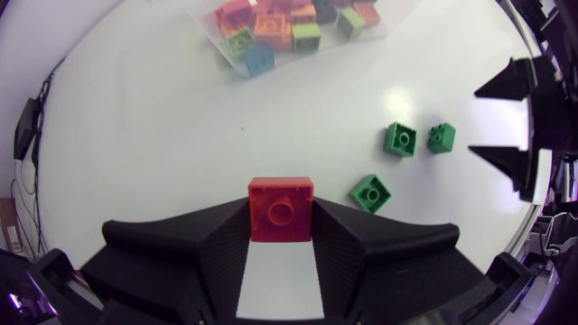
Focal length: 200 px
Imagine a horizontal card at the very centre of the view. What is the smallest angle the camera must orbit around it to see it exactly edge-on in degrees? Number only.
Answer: 86
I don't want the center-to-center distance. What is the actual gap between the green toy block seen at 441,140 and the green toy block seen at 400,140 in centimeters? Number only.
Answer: 2.9
